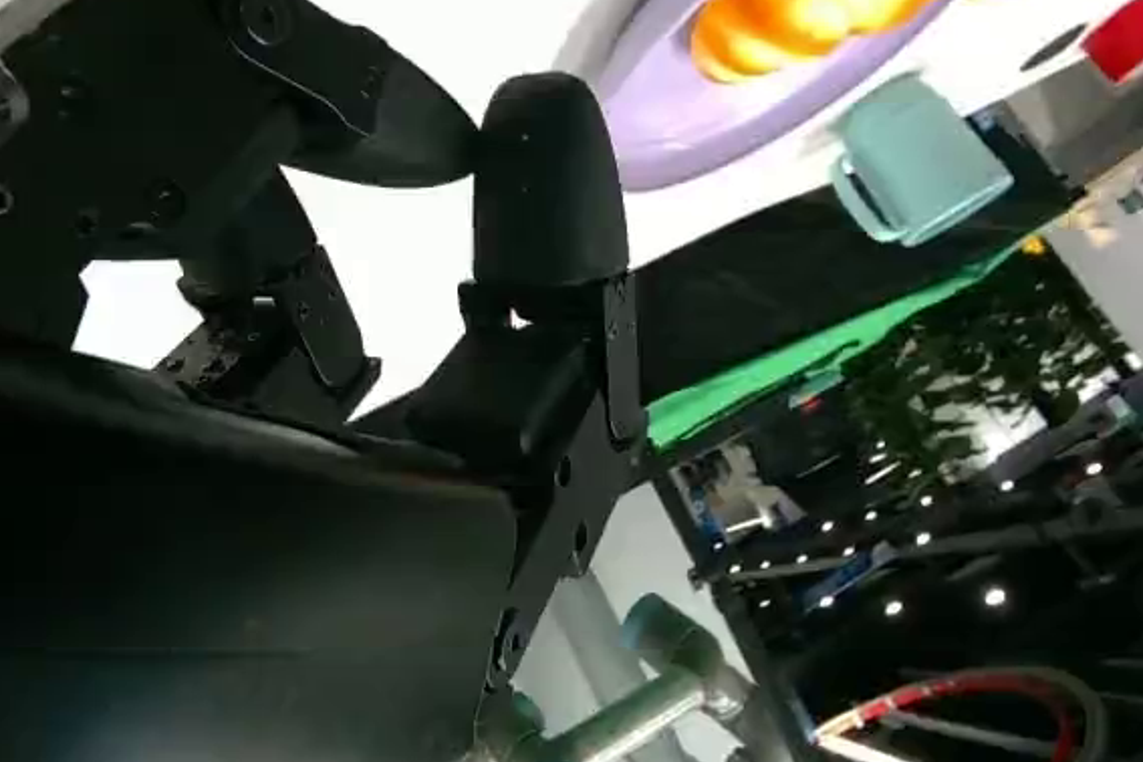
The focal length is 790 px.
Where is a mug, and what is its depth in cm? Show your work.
Position in the image: (918, 170)
Endpoints: (848, 212), (962, 121)
Apparent size = sqrt((962 - 848)^2 + (212 - 121)^2) = 146 px
Physical size ≈ 9.1 cm
Depth = focal length * physical size / apparent size = 790 * 9.1 / 146 = 49.2 cm
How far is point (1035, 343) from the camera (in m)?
3.850
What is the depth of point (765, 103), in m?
0.401
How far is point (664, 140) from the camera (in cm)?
38.3
